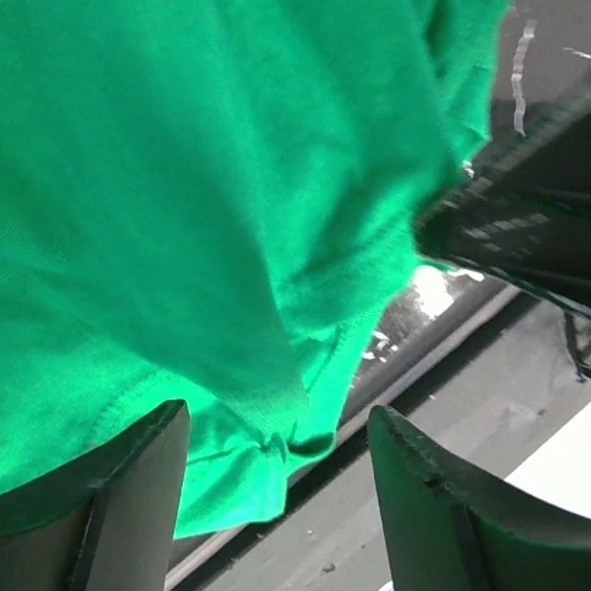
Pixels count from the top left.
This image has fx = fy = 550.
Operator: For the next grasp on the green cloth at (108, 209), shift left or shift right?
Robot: Left
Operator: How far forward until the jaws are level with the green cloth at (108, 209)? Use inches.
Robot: Approximately 0.8 inches
